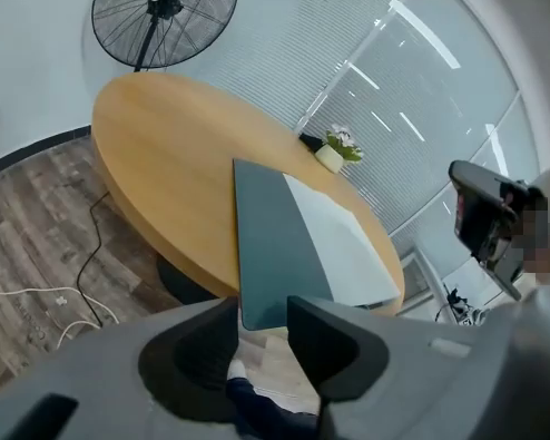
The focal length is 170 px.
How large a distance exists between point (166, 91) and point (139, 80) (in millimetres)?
70

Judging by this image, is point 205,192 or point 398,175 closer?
point 205,192

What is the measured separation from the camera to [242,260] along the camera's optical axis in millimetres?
121

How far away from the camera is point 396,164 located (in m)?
0.97

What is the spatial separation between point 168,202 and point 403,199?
1438mm

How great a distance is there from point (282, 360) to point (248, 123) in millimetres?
1064

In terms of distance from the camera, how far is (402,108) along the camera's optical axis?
77.3cm

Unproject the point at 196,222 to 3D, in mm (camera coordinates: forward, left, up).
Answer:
(119, 59, -2)

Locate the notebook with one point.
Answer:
(269, 247)

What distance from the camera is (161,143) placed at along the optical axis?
5.91 inches

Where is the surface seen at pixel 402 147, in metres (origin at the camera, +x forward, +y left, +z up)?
(0.903, -0.834, 0.461)

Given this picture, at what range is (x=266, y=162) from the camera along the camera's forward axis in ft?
0.96

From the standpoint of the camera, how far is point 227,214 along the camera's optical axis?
5.75 inches

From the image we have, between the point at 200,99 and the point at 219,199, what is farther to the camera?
the point at 200,99

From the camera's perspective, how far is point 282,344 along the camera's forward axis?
2.618ft

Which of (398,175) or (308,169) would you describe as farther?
(398,175)

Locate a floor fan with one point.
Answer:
[165,2]

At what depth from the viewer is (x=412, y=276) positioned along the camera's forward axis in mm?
1477

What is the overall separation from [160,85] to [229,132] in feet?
0.72
